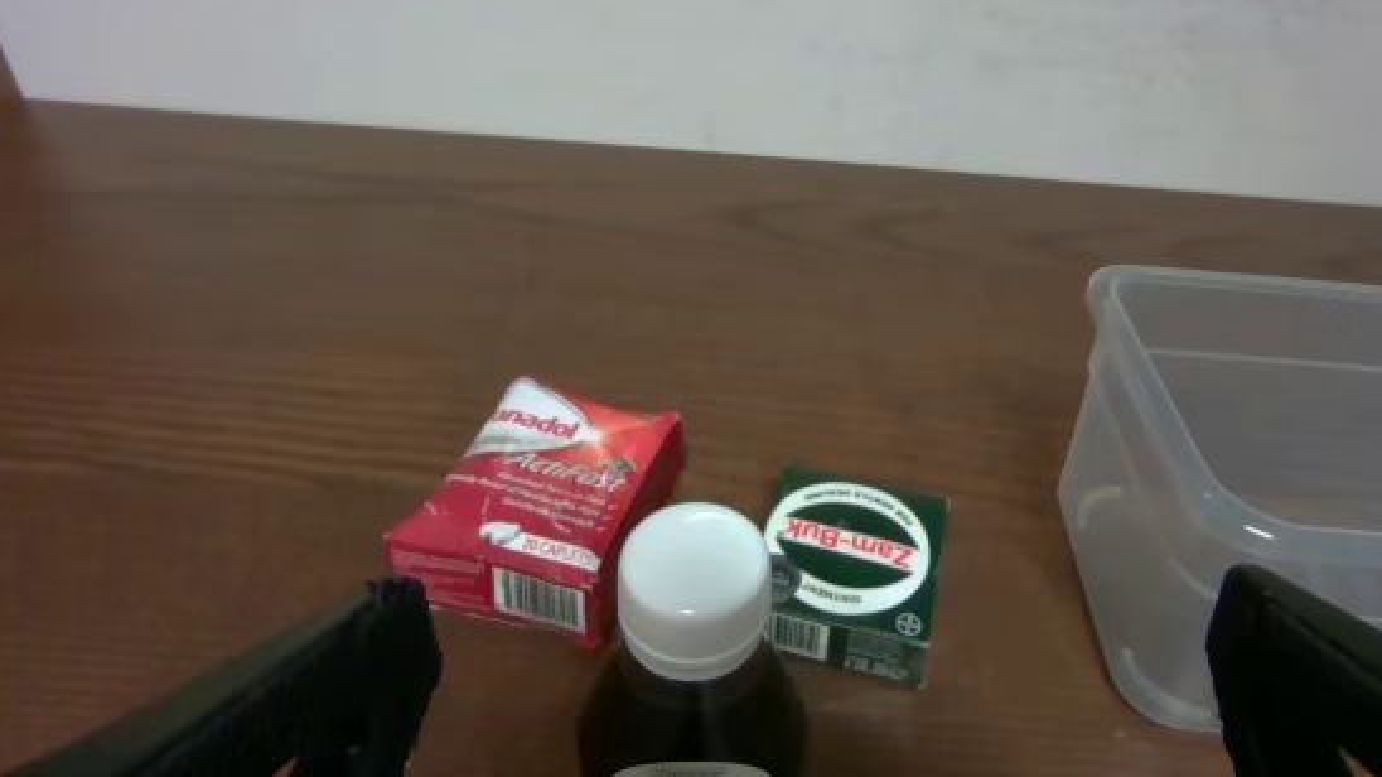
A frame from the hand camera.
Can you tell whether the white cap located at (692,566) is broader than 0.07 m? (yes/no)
No
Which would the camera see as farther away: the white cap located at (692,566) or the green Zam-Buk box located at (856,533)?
The green Zam-Buk box
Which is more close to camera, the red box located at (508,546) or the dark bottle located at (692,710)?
The dark bottle
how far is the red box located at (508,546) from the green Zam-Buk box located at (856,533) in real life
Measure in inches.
Approx. 4.4 in
